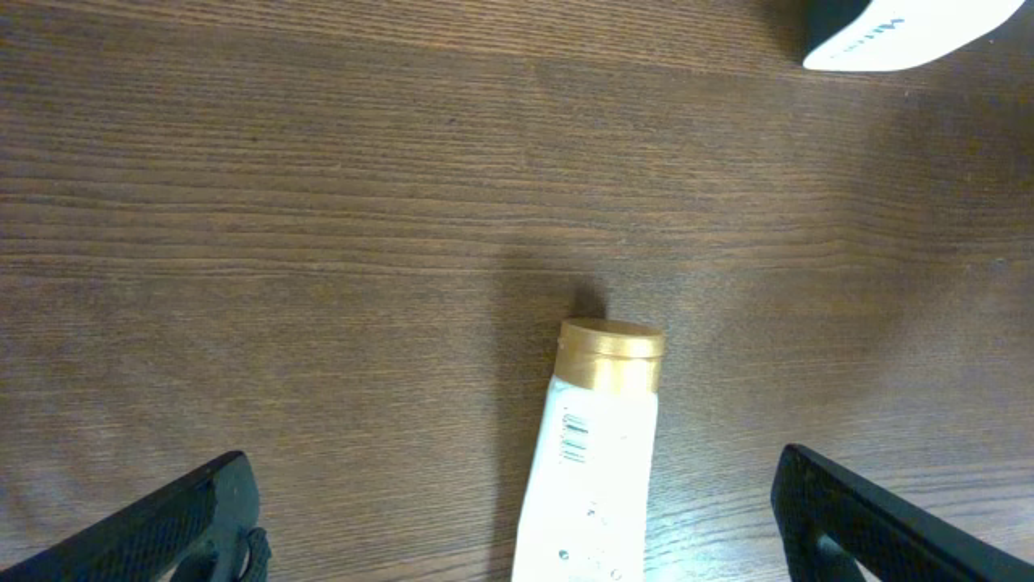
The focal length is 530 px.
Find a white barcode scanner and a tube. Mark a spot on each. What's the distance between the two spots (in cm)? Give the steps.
White barcode scanner: pixel (881, 34), depth ≈ 25.6 cm
Tube: pixel (584, 511), depth ≈ 23.7 cm
Gap in the image plane ≈ 27.1 cm
Depth gap = 25.6 - 23.7 = 1.9 cm
Straight-line distance = √(gap in the image plane² + depth gap²) = √(27.1² + 1.9²) = 27.2 cm
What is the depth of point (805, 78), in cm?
29.3
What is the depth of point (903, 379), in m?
0.327
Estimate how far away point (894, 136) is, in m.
0.312
